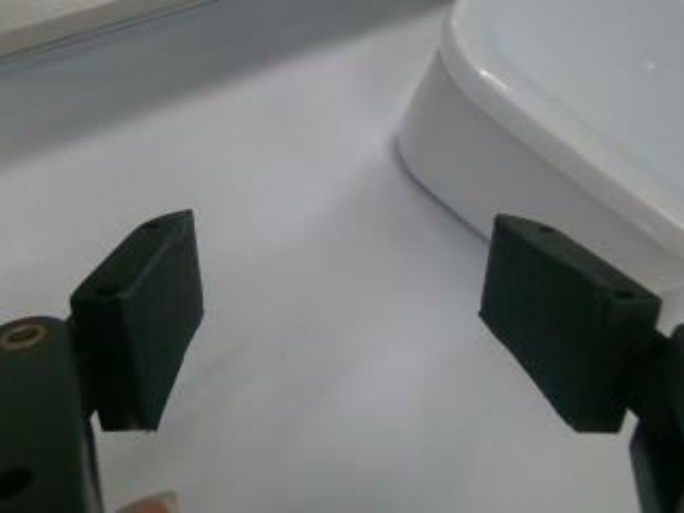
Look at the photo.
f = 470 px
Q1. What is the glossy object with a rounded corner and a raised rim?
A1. A plastic-looking tub

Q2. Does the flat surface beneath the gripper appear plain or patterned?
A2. Plain

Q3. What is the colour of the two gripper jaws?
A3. Black

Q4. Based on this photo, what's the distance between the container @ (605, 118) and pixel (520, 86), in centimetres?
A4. 3.0 centimeters

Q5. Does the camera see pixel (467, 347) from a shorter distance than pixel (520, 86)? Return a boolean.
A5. false

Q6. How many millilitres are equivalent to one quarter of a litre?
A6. 250 millilitres

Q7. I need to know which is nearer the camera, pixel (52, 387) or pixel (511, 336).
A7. pixel (52, 387)

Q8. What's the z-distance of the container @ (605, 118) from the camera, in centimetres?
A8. 14.7 centimeters

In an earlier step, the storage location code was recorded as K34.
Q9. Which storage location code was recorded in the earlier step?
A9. K34

